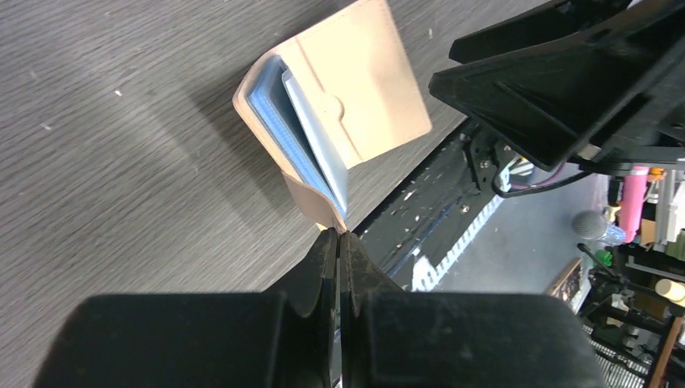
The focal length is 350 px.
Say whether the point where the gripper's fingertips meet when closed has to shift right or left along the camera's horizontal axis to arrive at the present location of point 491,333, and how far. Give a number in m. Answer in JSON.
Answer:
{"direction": "right", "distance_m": 0.017}

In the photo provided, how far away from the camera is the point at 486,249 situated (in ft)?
1.451

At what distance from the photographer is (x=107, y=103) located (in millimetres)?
174

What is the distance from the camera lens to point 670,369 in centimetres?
222.8

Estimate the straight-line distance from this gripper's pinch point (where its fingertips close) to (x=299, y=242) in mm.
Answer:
119

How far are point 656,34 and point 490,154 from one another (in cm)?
25.9

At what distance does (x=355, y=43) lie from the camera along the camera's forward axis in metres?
0.219

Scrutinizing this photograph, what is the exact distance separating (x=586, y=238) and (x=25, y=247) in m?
0.726

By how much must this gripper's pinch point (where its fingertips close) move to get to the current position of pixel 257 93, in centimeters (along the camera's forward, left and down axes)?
(1.7, 3.8, -6.7)

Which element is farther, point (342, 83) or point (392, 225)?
point (392, 225)

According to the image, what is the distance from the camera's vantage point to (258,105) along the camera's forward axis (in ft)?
0.548

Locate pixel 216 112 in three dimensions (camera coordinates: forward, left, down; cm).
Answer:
(20.8, 7.5, -4.9)

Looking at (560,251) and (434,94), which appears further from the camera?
(560,251)

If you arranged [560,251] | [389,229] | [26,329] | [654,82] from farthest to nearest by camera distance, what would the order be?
[560,251] → [389,229] → [26,329] → [654,82]

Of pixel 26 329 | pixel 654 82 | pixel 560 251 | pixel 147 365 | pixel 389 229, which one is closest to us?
pixel 147 365

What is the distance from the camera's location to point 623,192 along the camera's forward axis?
0.735 metres

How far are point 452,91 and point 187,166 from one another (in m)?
0.158

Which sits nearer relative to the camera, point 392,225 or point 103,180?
point 103,180

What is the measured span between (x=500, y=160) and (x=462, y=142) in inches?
2.95

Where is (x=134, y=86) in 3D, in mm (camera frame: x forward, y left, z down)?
(180, 108, -56)

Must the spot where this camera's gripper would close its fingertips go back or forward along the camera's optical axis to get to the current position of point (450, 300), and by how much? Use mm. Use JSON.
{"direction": "back", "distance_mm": 115}

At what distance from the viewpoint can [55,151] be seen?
16.5 cm

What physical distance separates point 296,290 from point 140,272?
0.515ft

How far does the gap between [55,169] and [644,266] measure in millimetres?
4674

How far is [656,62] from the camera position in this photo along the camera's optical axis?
0.462 feet

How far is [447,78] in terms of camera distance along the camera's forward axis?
19.2 cm

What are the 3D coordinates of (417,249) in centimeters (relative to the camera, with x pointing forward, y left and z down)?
(35.1, -7.5, 5.5)
